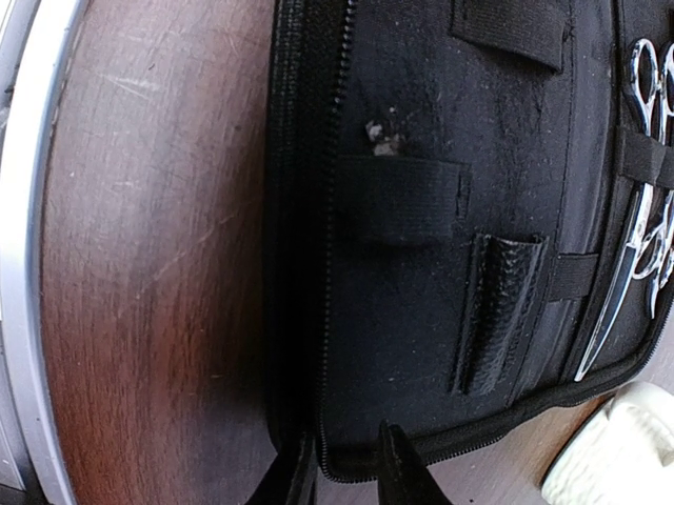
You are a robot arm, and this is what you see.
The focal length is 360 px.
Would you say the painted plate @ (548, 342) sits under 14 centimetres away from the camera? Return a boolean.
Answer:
No painted plate in view
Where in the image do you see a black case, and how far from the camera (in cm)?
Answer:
(421, 263), 9.5 centimetres
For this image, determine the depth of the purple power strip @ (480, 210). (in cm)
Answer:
Not in frame
